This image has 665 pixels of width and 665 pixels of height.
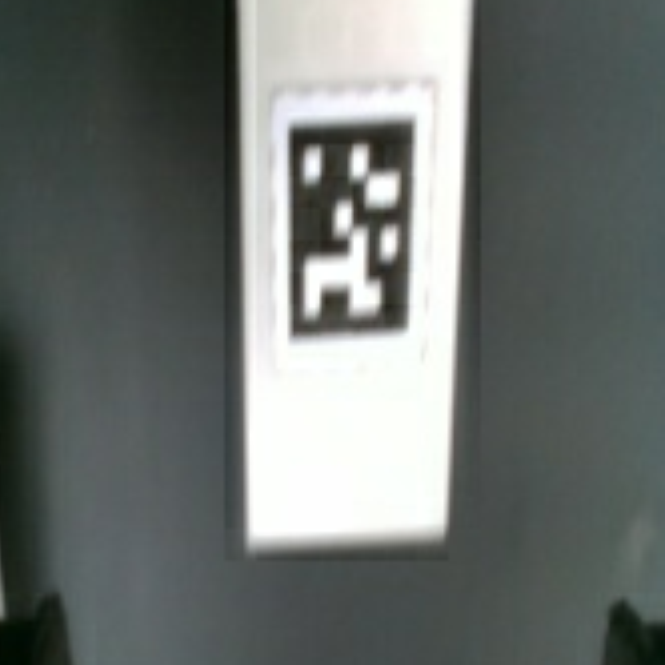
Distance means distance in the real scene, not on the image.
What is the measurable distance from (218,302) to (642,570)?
11.0 cm

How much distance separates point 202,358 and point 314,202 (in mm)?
49

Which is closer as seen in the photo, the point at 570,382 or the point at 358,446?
the point at 358,446

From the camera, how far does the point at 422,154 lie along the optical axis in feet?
0.332

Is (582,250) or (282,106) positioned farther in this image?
(582,250)

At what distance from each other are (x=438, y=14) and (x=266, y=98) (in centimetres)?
2.7

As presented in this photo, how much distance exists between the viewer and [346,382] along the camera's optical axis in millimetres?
107

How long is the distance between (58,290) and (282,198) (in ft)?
0.203

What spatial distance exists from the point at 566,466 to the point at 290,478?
77 mm

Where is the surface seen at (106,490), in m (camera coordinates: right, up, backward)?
(-0.052, -0.021, -0.143)

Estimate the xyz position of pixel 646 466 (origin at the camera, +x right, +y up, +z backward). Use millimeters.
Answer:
(75, -18, -156)

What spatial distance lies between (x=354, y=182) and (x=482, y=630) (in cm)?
8.7

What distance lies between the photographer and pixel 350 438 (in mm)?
109

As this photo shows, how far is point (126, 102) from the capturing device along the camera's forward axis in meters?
0.129

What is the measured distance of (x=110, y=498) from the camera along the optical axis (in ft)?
0.471

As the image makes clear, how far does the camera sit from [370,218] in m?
0.102

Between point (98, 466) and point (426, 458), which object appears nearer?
point (426, 458)

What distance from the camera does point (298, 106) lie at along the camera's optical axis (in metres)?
0.098

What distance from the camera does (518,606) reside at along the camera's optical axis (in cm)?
15.9

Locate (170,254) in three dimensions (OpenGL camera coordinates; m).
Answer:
(-0.035, 0.010, -0.135)

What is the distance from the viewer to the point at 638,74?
0.139 m
